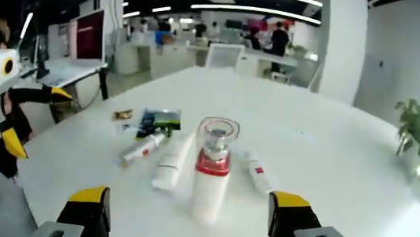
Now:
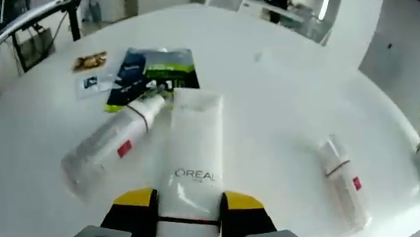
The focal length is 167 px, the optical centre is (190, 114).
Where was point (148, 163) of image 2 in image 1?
[154, 159]
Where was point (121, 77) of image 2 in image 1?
[142, 125]
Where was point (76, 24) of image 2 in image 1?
[105, 84]
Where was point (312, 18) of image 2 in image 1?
[306, 60]
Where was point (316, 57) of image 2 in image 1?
[282, 102]
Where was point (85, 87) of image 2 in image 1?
[123, 129]
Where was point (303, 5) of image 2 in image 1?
[300, 47]
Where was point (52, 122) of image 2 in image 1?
[106, 143]
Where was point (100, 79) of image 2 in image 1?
[130, 126]
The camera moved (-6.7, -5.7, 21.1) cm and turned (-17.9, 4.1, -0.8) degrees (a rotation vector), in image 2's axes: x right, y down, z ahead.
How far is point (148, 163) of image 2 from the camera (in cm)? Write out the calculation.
Same point in image 1: (154, 159)
Lens distortion: small
Without the rotation = (154, 159) rotated by (17.9, -4.1, 0.8) degrees = (142, 105)
Parallax in y = 105 - 163 = -58 px
Pixels from centre = 105 - 114 = -9 px
Depth = (focal length * move down - pixels from centre * move ahead) / parallax = (167 * (-5.7) - (-9) * 21.1) / (-58) = (-951.9 - (-189.9)) / (-58) = -762 / (-58) = 13.1 cm
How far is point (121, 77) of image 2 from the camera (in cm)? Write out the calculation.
Same point in image 1: (142, 125)
Lens distortion: too large to triangulate
Depth by eye ≈ 21.9 cm
